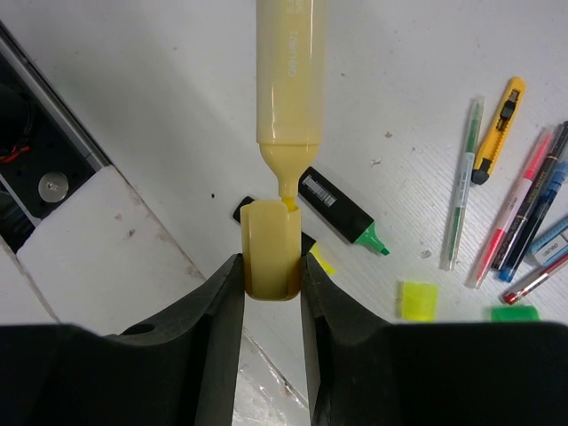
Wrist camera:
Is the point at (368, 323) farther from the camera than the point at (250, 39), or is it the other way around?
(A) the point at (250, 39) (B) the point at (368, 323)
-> (A) the point at (250, 39)
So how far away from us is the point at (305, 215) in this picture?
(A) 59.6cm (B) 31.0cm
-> (B) 31.0cm
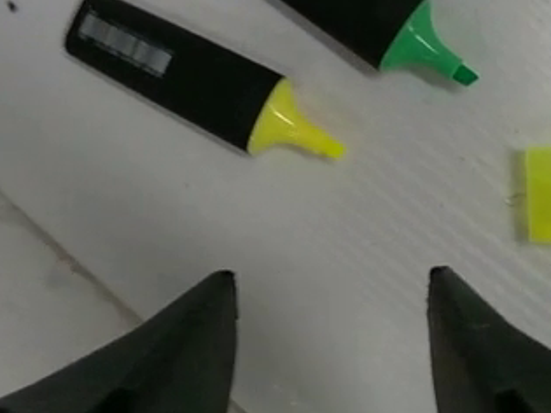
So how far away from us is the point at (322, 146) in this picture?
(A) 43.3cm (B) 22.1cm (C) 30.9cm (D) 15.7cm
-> (B) 22.1cm
